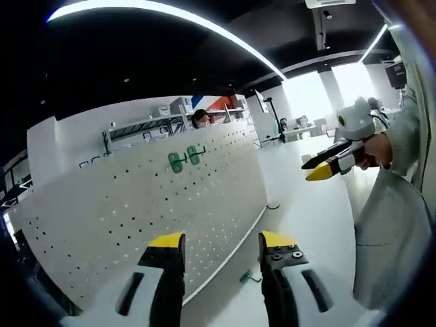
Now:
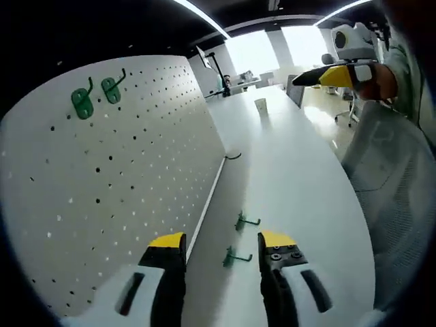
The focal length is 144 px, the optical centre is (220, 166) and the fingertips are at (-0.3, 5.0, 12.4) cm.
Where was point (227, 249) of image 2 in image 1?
[245, 271]
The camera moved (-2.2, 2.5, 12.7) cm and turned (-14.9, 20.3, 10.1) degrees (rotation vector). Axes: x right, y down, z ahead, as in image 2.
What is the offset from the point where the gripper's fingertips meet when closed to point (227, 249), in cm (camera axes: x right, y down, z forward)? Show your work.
Match in image 1: (245, 271)
Lens distortion: too large to triangulate
Estimated depth ≈ 22.2 cm
Right of the camera ≈ 1.1 cm
Down from the camera ≈ 14.7 cm
Offset = (right, down, depth) − fingertips = (1.1, 14.7, 22.2) − (-0.3, 5.0, 12.4) = (1.4, 9.7, 9.8) cm
Would closing now pinch that exact spot? no
